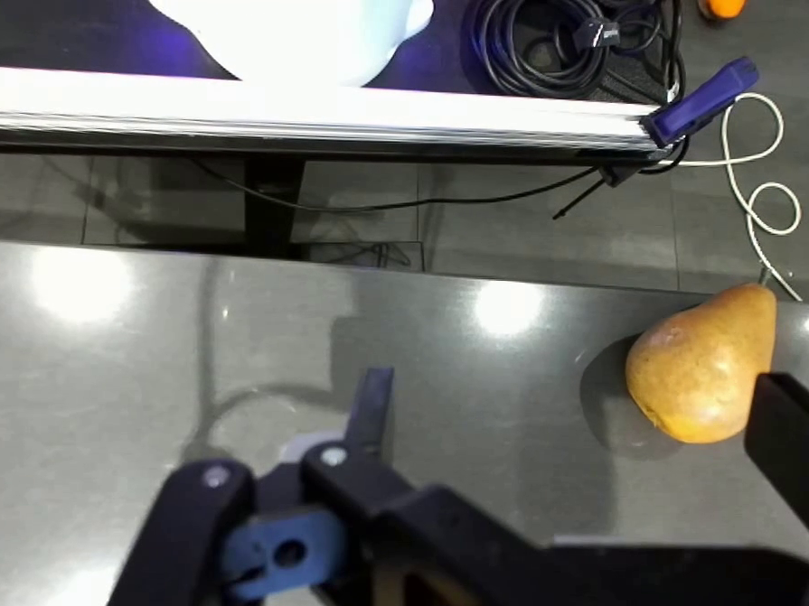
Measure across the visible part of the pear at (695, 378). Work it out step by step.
Physical size ≈ 7.6 cm
Opposite edges: (639, 406), (774, 341)
Size in pixels = sqrt((774 - 639)^2 + (406 - 341)^2) = 150 px
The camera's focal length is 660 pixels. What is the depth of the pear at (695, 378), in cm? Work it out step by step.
Depth = focal length * physical size / size in pixels = 660 * 7.6 / 150 = 33.4 cm
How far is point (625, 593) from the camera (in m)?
0.080
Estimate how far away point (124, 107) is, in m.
0.380
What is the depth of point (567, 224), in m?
1.480
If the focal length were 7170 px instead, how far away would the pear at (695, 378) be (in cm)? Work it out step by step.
Depth = focal length * physical size / size in pixels = 7170 * 7.6 / 150 = 363.3 cm
